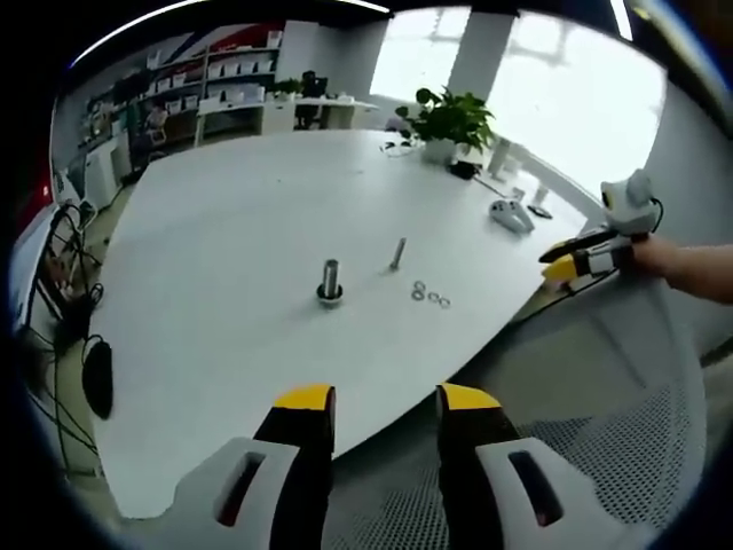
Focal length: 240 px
Q1. Identify whichever of the point at (504, 157) and the point at (255, 142) lies farther from the camera.
A1. I think the point at (504, 157).

Q2. distance from camera to the point at (294, 297)? I need it in millimeters.
A2. The point at (294, 297) sits about 322 mm away.

Q3. How far would I have to move to get from the point at (365, 262) to the point at (294, 297) in a straight line? I need it in millimeters.
A3. That's roughly 135 mm.

Q4. depth from camera for the point at (522, 234)
I need it in millimeters.
A4. 654 mm from the camera.

Q5. Measure the straight-line distance from the point at (522, 234) to the point at (255, 142). I need it in millimeters.
A5. ~1061 mm

Q6. How far does the point at (411, 363) lie from the point of view of this shot? I need it in millimeters.
A6. The depth is 289 mm.

Q7. How far is the point at (425, 122) from where the picture was taken? I need it in millimeters.
A7. It's roughly 852 mm from the lens.

